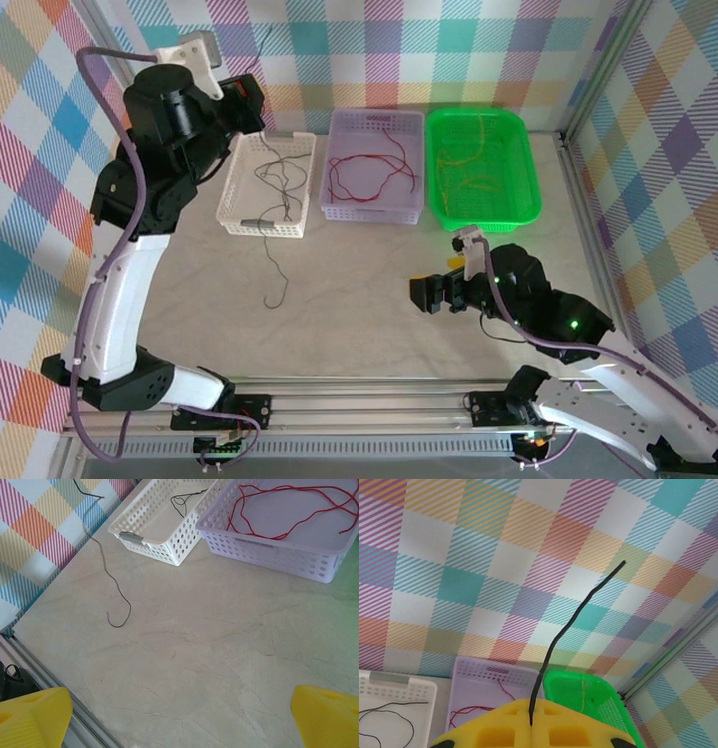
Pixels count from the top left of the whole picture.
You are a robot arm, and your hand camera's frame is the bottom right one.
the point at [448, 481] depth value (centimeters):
41.3
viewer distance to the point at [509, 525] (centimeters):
48.4
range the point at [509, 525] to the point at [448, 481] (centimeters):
12.9
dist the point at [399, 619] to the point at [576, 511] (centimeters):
45.3
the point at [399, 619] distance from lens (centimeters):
55.8
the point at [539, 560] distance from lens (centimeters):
54.8
